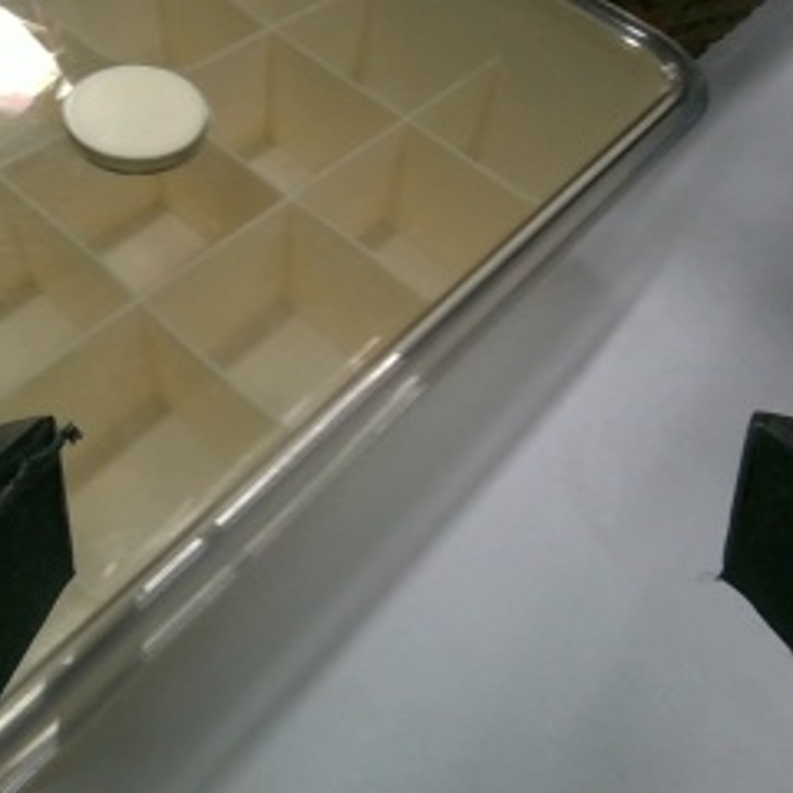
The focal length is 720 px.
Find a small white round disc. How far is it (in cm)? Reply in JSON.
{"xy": [133, 107], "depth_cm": 18.0}
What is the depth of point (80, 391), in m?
0.192
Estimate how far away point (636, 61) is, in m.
0.231
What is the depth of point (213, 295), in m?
0.214
